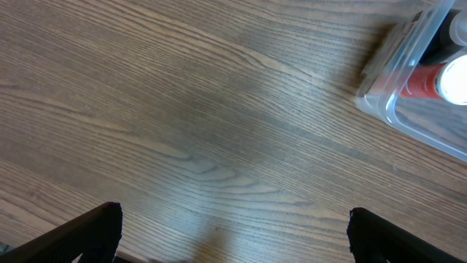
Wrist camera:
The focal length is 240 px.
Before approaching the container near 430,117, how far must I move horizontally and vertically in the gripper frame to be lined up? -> 9.9 inches right, 1.7 inches down
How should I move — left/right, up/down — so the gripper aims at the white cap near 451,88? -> 6.0 inches right, 1.1 inches up
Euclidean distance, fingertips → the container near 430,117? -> around 12.9 inches
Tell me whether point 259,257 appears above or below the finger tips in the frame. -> below
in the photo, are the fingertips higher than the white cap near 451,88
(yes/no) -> no
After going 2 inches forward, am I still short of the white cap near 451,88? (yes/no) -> yes
